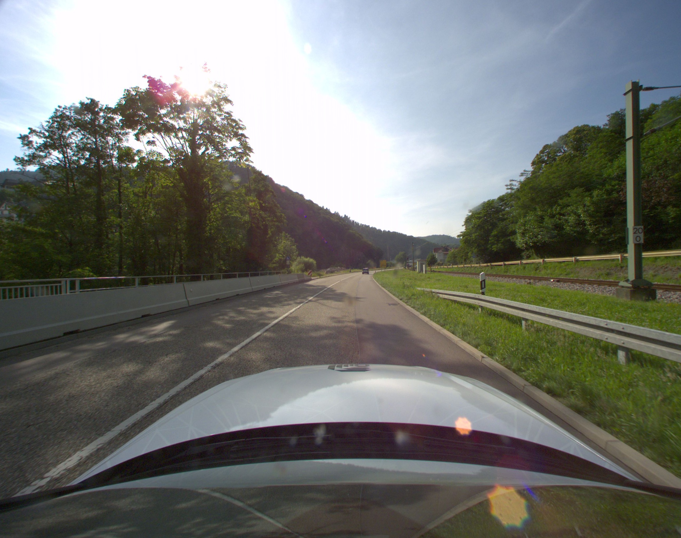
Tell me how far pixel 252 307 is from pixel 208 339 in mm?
4924

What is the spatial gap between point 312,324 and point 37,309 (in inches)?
227

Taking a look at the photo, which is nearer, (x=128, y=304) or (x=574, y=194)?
(x=128, y=304)

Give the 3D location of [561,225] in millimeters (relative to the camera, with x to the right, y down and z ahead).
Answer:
(22444, -4292, 26442)

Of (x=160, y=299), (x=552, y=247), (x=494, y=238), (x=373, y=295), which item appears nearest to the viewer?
(x=160, y=299)

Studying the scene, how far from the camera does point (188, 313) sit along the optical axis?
9055mm

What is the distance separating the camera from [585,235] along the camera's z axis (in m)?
24.3

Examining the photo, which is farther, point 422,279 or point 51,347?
point 422,279

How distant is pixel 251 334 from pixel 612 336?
253 inches

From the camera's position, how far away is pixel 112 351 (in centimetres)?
488

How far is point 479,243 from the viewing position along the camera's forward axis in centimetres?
4805

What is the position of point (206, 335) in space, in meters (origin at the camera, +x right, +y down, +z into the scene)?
(-3.28, 1.58, 6.02)

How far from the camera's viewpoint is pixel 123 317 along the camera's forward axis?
6.98 meters

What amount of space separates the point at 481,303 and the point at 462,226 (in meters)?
50.8

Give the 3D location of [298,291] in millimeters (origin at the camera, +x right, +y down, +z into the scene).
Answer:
(-3273, 1634, 17686)

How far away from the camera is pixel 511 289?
12.1 m

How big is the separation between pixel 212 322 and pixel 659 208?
3278cm

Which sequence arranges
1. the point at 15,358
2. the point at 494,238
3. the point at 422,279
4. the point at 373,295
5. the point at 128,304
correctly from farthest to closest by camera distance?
the point at 494,238 → the point at 422,279 → the point at 373,295 → the point at 128,304 → the point at 15,358

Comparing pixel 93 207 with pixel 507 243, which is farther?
pixel 507 243

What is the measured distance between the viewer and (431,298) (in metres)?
10.7

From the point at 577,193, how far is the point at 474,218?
23925 millimetres

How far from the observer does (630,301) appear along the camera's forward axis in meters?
7.99

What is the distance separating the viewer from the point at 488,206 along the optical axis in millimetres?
47600
